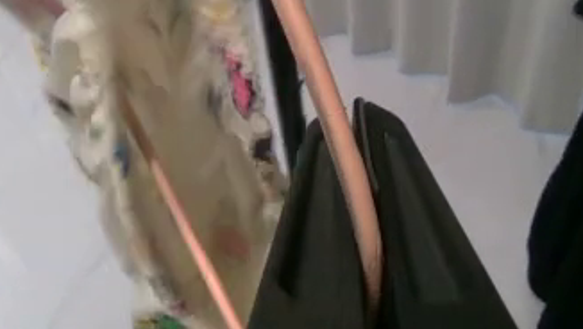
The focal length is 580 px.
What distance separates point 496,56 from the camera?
155.3 cm

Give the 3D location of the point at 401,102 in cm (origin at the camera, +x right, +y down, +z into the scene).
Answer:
(32.2, -18.2, 167.8)

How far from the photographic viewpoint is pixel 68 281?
1385mm

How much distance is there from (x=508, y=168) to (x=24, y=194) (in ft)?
4.247

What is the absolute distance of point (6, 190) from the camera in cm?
160.7

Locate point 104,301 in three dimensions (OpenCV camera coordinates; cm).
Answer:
(-42.5, 31.0, 133.8)

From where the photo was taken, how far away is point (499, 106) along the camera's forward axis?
161.6cm

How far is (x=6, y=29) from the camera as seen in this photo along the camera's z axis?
2176 mm

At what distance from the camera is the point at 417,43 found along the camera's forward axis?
5.523 ft

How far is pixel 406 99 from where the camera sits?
66.63 inches

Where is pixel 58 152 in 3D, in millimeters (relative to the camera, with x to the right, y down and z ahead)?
(-676, -36, 1683)

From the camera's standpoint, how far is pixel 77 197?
1.558m

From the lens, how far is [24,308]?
4.421ft
